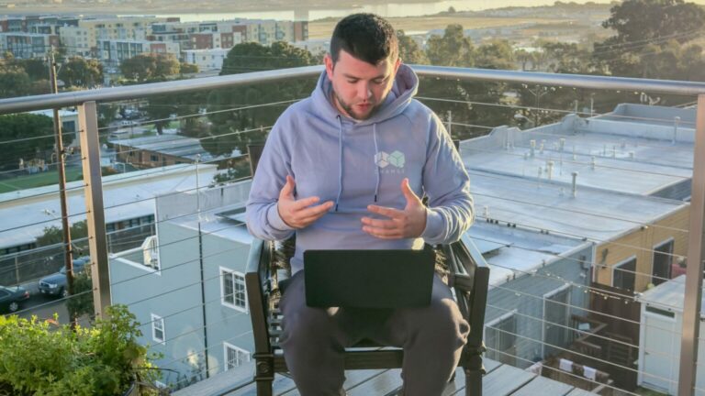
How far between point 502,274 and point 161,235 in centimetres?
542

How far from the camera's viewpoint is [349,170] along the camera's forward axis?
74.2 inches

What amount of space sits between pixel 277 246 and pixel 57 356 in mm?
610

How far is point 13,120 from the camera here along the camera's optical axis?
4887mm

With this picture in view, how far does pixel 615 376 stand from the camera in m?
10.4

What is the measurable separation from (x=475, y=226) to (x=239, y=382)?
10587mm

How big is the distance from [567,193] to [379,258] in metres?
13.0

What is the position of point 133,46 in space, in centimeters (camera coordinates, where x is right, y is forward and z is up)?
(-291, 1068, 202)

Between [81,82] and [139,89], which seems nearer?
[139,89]

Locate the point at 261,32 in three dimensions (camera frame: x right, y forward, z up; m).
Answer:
(-1.34, 11.77, 2.43)

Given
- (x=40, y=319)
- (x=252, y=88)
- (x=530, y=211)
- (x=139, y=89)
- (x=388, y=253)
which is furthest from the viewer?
(x=530, y=211)

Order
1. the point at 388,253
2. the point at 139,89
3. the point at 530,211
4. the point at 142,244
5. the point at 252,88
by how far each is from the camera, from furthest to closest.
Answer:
the point at 530,211
the point at 142,244
the point at 252,88
the point at 139,89
the point at 388,253

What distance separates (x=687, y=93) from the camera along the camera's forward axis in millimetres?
2086

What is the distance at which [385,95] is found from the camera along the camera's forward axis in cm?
185

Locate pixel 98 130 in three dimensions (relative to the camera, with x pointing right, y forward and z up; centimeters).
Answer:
(-71, 225, 19)

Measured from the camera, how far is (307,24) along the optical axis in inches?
416

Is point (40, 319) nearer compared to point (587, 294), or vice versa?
point (40, 319)

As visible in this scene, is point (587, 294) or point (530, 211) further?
point (530, 211)

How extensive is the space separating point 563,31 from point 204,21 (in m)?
6.44

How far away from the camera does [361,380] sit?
2.48 m

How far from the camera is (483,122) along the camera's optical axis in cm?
1002

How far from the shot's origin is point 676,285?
32.7 ft

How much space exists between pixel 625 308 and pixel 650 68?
3343 millimetres
